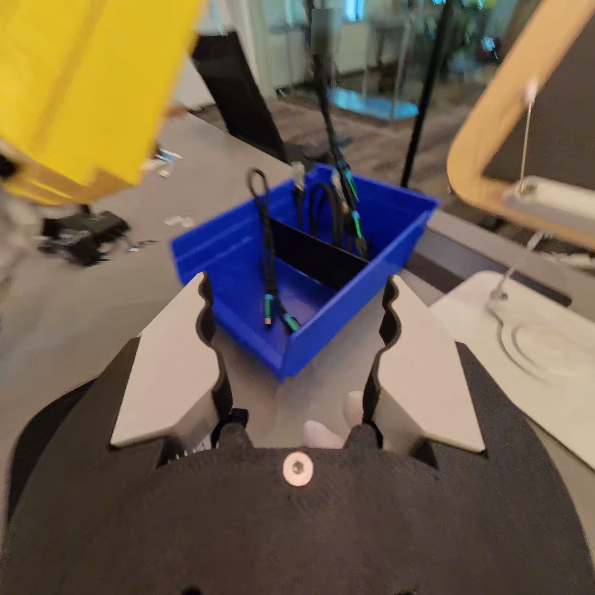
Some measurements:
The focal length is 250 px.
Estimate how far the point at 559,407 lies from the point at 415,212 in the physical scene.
26.6 cm
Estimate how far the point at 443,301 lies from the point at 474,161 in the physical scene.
17.9 cm
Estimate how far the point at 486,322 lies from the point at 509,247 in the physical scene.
18.2 cm
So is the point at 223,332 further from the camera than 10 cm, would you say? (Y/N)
Y
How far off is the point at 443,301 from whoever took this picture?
34.0 cm
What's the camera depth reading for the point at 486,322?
31.5 cm
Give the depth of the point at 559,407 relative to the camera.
24.5 cm
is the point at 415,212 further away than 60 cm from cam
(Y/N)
N
